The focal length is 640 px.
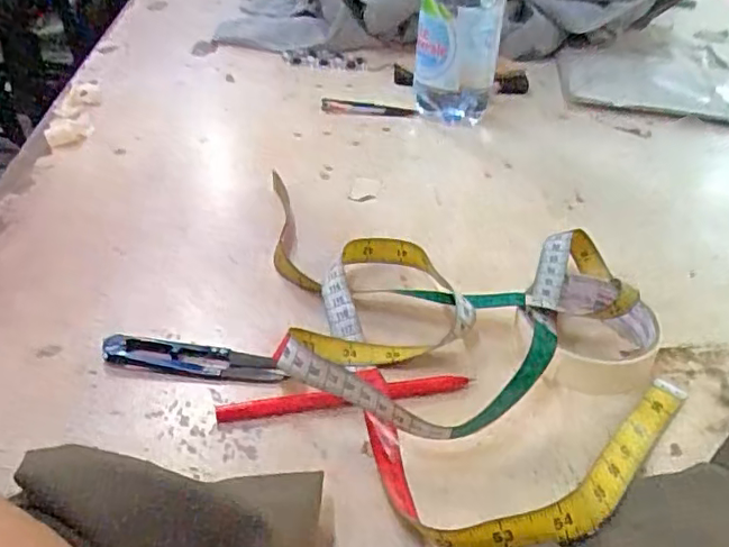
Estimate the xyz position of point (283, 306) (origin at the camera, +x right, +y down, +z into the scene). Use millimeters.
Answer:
(-53, 21, 424)

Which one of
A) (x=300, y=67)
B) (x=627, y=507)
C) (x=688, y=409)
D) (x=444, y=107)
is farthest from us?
(x=300, y=67)

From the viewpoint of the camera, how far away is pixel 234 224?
0.505m

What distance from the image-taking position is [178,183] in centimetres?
54.2

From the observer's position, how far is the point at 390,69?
796mm

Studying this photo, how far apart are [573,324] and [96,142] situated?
460 mm

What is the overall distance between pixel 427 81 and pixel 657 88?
0.341 meters

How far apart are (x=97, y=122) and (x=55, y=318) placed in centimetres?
29.9

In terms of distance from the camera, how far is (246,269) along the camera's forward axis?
0.458 metres

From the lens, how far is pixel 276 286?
0.442 meters

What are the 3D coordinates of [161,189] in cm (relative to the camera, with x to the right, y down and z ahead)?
(-16.9, -7.0, 53.6)

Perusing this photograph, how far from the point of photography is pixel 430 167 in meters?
0.589

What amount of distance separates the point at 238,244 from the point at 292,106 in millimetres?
278

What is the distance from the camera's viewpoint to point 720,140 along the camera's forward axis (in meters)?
0.693

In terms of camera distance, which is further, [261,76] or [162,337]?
[261,76]

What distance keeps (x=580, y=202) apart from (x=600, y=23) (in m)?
0.433

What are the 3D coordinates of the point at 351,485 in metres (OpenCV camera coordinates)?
(-0.006, 0.102, 0.311)

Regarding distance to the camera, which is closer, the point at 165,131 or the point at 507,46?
the point at 165,131

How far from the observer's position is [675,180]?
2.005 ft

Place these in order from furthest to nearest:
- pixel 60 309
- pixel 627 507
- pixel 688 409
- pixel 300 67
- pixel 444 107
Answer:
pixel 300 67 → pixel 444 107 → pixel 60 309 → pixel 688 409 → pixel 627 507

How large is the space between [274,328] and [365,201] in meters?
0.181

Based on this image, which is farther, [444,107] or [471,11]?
[444,107]

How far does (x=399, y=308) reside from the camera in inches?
16.38
